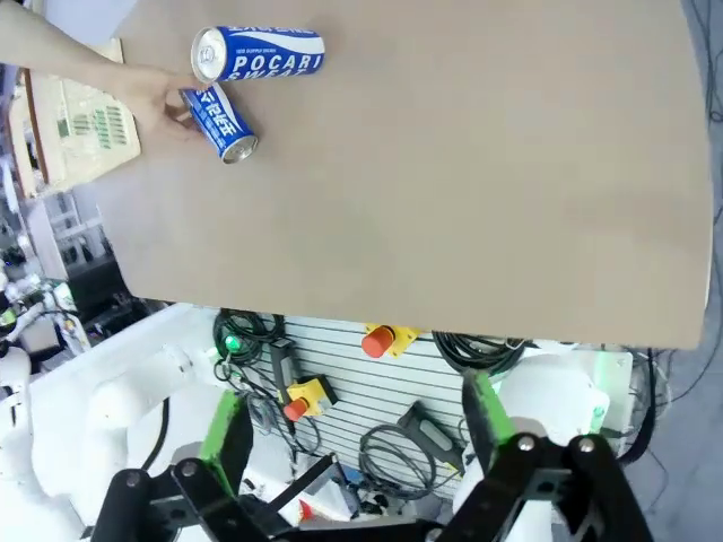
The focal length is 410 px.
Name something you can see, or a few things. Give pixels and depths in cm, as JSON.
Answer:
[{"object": "upright blue can", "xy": [261, 53], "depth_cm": 30.6}, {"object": "Shopping basket", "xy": [79, 129], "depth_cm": 54.6}]

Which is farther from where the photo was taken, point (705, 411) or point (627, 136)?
point (705, 411)

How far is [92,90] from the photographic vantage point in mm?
552

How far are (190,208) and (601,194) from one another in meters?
0.59

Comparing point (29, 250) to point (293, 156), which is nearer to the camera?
point (293, 156)

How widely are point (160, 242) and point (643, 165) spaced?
0.78 meters

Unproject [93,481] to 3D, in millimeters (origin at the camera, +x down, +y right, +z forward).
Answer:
(440, -599, 683)

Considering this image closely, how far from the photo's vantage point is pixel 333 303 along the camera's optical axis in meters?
0.52

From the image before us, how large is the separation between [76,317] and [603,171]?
320.0cm

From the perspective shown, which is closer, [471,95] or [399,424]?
[471,95]

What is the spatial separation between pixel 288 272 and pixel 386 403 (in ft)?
1.12

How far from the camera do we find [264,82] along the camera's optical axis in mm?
441

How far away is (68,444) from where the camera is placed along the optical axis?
1283 millimetres

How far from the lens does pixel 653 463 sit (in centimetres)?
127.2

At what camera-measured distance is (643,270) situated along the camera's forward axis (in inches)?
11.62

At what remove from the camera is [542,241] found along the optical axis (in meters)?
0.34

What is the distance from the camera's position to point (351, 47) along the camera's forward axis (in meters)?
0.36

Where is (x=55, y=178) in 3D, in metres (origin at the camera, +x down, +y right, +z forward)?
(-0.167, -0.509, 0.523)
